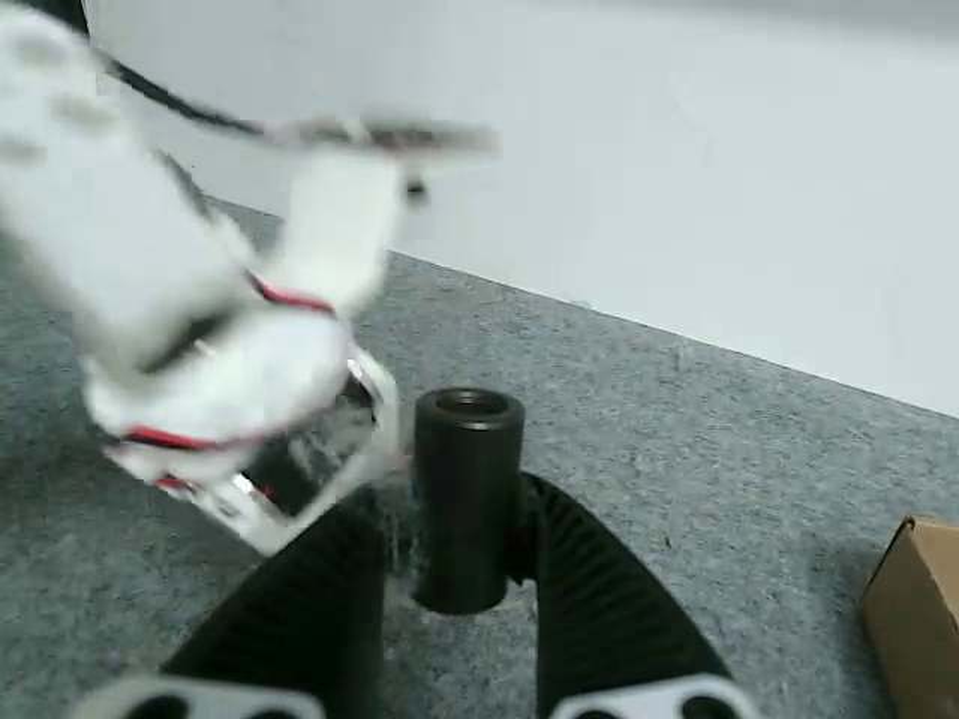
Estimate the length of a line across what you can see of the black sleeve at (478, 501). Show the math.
Physical size ≈ 2.0 cm
Edge pixels: (412, 498), (519, 503)
Size in pixels = √((519 - 412)² + (503 - 498)²) = 107 px
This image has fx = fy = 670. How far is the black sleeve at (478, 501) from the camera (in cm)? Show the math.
Depth = focal length × physical size / size in pixels = 670 × 2.0 / 107 = 12.5 cm
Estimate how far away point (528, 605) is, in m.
0.261
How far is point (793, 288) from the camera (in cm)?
42.8
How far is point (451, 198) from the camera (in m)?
0.523
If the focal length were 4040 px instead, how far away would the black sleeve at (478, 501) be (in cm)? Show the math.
Depth = focal length × physical size / size in pixels = 4040 × 2.0 / 107 = 75.5 cm
